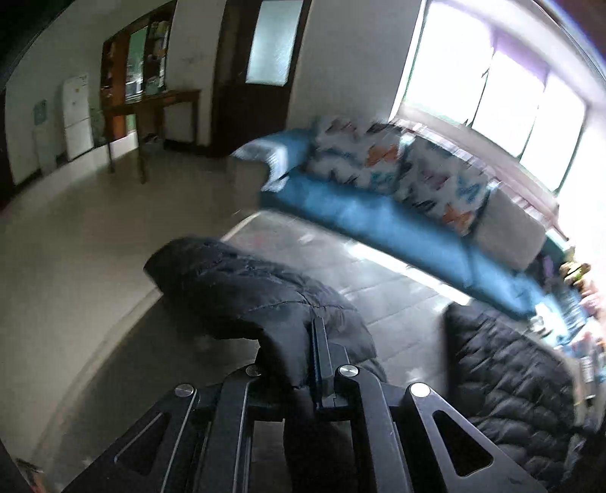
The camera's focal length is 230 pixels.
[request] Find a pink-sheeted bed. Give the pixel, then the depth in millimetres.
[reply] not in the image
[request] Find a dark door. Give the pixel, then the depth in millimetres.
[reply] (x=258, y=87), 1601 mm
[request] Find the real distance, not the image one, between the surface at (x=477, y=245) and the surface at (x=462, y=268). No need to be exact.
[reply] 435 mm
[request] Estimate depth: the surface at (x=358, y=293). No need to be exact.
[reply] 297 mm
